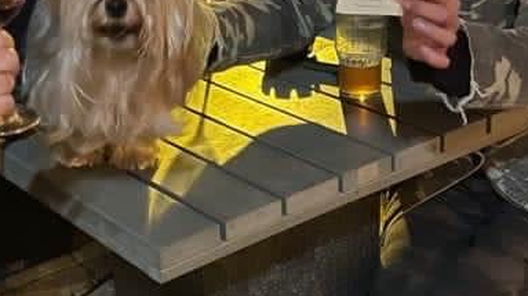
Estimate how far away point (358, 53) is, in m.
2.072
